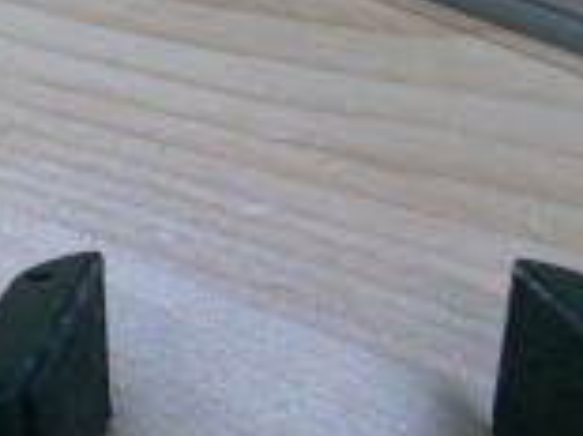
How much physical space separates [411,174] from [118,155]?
0.152 ft

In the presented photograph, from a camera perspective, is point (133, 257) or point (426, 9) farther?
point (426, 9)

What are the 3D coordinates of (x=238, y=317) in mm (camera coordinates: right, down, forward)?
(-8, 14, 114)

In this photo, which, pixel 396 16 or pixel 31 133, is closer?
pixel 31 133

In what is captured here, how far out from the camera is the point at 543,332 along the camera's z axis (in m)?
0.084

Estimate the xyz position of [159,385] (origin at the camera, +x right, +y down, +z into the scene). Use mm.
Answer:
(-18, 22, 107)

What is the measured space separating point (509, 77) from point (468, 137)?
0.017 m

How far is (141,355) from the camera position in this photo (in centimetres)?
10.9

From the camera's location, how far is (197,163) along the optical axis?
0.424ft

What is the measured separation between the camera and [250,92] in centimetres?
13.9

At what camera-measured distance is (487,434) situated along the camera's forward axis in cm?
10.8

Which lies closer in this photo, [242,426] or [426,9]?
[242,426]

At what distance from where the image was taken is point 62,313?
0.078m

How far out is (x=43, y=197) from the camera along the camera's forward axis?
4.83 inches

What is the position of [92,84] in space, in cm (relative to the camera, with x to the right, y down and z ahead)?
(-3.3, -2.2, 13.7)

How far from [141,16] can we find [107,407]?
0.245ft

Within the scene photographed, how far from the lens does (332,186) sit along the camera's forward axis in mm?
130

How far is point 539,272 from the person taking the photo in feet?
0.289

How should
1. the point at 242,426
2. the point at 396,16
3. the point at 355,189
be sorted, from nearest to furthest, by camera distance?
the point at 242,426
the point at 355,189
the point at 396,16

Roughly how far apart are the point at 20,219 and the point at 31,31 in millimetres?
40

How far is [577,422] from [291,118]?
0.242 feet

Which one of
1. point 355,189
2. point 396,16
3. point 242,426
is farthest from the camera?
point 396,16

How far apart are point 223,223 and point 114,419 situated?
3.4 cm
